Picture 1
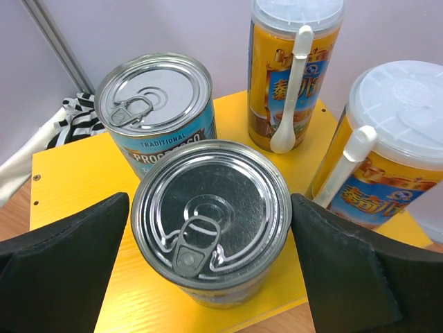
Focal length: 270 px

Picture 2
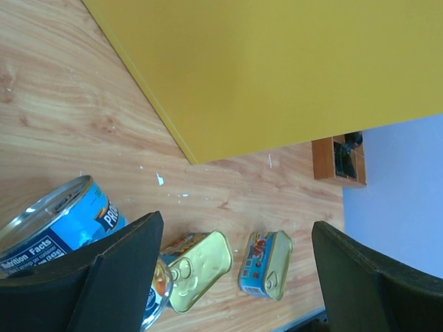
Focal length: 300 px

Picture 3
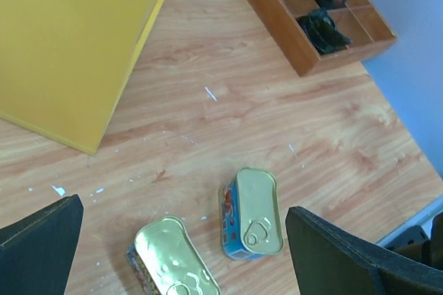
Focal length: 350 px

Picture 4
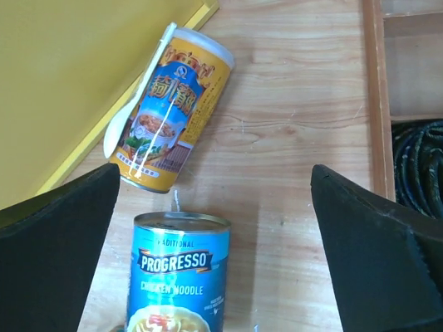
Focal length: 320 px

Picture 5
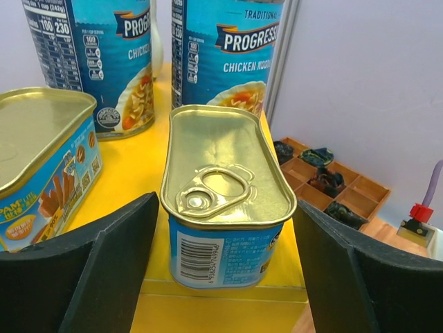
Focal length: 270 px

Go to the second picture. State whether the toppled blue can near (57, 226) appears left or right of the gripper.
Left
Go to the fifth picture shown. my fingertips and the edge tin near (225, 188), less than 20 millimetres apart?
No
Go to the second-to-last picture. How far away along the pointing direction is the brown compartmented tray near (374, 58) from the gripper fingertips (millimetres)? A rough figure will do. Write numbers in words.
One hundred thirty-eight millimetres
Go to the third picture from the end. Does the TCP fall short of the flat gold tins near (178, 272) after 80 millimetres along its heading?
No
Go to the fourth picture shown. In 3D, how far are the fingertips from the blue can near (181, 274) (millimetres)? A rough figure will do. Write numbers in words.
One hundred thirty-three millimetres
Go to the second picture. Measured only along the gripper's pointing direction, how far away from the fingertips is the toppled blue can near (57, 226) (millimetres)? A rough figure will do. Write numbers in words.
Sixteen millimetres
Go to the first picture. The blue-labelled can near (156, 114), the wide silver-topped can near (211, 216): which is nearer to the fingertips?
The wide silver-topped can
